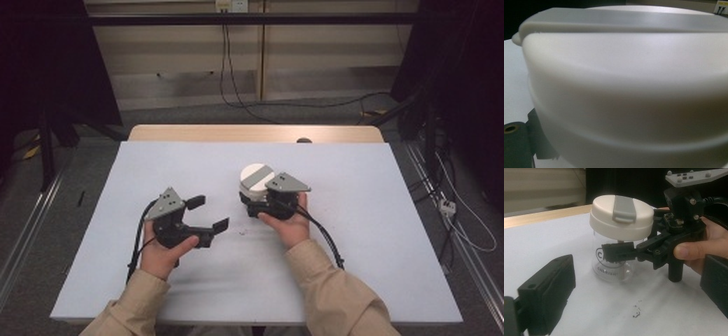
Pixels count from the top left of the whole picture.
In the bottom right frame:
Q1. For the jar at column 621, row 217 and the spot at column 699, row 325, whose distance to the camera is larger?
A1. Probably the spot at column 699, row 325.

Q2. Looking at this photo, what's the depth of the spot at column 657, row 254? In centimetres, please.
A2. Its depth is about 15.8 centimetres.

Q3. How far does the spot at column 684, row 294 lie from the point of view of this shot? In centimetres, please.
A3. Approximately 23.9 centimetres.

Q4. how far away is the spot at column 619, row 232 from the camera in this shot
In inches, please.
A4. Roughly 6.7 inches.

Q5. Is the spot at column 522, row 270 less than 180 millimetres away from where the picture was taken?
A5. No.

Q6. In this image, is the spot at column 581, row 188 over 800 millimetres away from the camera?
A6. Yes.

